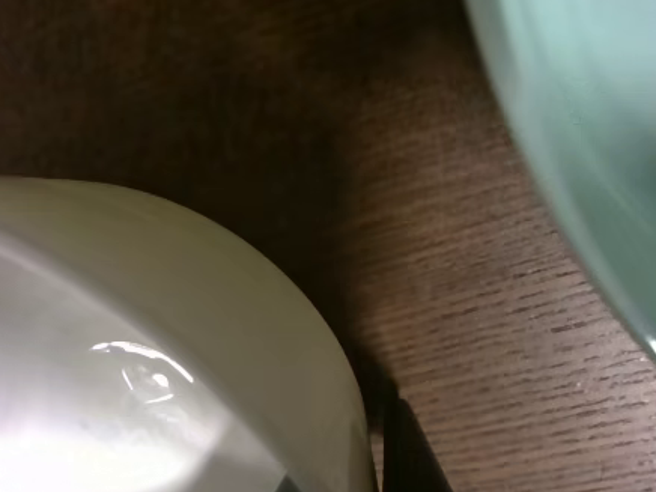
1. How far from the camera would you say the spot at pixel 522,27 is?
Roughly 0.067 meters
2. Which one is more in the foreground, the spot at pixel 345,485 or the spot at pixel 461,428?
The spot at pixel 345,485
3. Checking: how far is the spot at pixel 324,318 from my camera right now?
Roughly 0.091 meters
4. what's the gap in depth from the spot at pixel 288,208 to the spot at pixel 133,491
Roughly 0.028 meters
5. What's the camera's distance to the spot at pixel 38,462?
Roughly 0.112 meters
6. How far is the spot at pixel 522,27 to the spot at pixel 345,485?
Roughly 0.069 meters
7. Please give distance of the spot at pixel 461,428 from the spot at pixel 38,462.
Roughly 0.094 meters
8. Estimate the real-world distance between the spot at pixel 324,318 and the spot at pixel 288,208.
Roughly 0.022 meters
